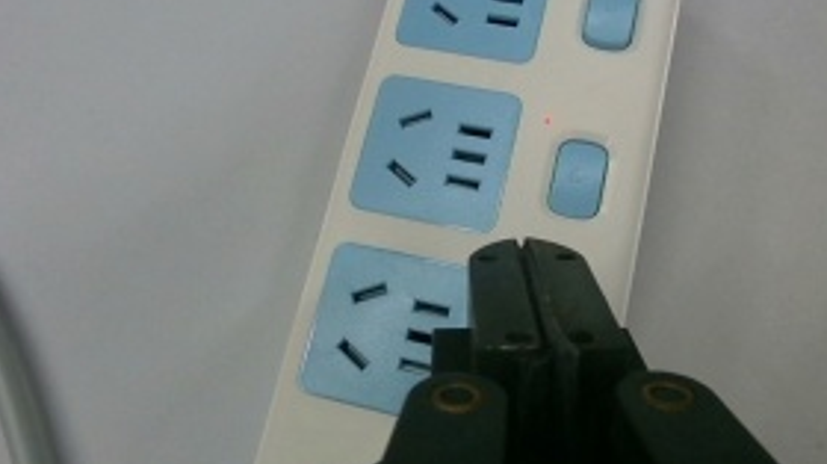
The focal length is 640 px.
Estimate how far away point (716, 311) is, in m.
0.162
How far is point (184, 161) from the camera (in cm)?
18.6
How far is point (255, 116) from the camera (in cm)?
18.7
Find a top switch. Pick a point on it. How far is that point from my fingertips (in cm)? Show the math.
Where the fingertips would meet: pixel (524, 291), depth ≈ 11.4 cm
Top switch: pixel (612, 13), depth ≈ 15.2 cm
Ahead = object depth − fingertip depth = 15.2 − 11.4 = 3.8 cm
Right of the fingertips ≈ 2.4 cm
Down from the fingertips ≈ -6.3 cm
Distance = √(ahead² + right² + down²) = √(3.8² + 2.4² + (-6.3)²) = 7.7 cm
